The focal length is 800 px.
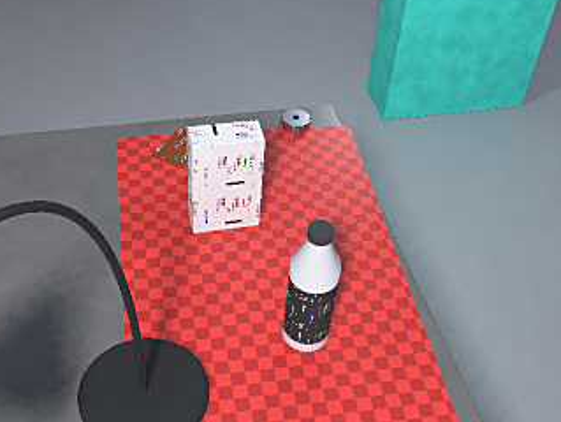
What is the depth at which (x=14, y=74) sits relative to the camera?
2.763 m

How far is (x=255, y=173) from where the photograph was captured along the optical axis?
1099mm

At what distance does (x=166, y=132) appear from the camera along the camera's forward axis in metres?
1.310

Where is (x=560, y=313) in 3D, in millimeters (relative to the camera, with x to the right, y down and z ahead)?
(757, 278, 2168)

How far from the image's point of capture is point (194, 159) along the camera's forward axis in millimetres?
1054

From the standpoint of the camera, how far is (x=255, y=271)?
1.109m

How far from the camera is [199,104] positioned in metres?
2.717

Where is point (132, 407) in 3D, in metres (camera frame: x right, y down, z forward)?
(-0.170, 0.225, 0.925)

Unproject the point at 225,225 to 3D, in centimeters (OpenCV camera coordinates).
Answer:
(-7.9, 2.1, 115.7)

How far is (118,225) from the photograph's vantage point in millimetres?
1153

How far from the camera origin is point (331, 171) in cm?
127.0

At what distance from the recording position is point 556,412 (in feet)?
6.383
